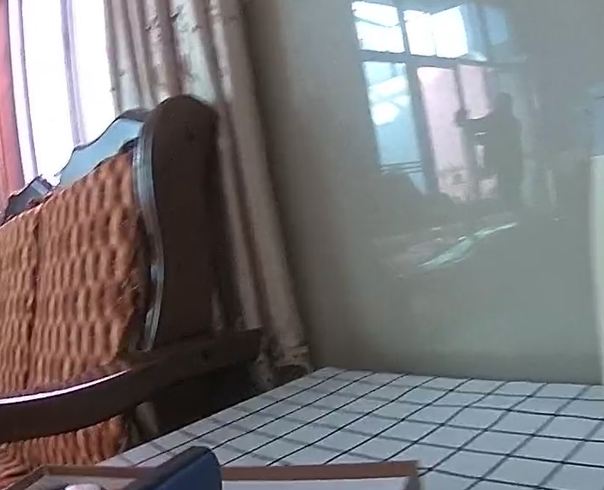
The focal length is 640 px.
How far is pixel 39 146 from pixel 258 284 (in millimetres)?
1426

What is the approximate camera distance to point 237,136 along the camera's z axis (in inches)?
34.74

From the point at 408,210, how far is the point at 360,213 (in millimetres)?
79

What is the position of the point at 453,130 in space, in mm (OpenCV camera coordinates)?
(162, -127, 680)

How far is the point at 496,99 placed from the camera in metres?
0.634

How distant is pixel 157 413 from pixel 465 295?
406 millimetres

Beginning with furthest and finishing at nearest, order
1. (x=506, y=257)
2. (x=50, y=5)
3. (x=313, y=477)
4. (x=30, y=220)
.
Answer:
(x=50, y=5) > (x=30, y=220) > (x=506, y=257) > (x=313, y=477)

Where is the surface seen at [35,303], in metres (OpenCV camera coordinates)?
(-0.540, 0.104, 1.209)

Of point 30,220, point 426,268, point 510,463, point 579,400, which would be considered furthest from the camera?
point 30,220

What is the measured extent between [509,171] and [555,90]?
0.100m

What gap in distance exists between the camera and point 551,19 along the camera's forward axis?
572 millimetres

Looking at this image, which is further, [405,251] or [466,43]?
[405,251]

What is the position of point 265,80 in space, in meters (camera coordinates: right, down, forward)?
(-0.059, -0.237, 0.909)

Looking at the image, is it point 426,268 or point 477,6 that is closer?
point 477,6

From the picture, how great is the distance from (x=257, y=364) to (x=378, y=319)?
0.646 feet

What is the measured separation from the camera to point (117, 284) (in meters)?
0.870

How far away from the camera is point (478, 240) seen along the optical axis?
2.210ft

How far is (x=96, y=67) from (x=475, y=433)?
1409mm

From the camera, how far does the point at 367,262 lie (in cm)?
80.7

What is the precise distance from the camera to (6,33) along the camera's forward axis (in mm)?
2081

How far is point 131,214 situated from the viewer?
86.6 centimetres

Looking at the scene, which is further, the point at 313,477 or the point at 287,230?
the point at 287,230

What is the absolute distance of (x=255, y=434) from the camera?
63.5 cm
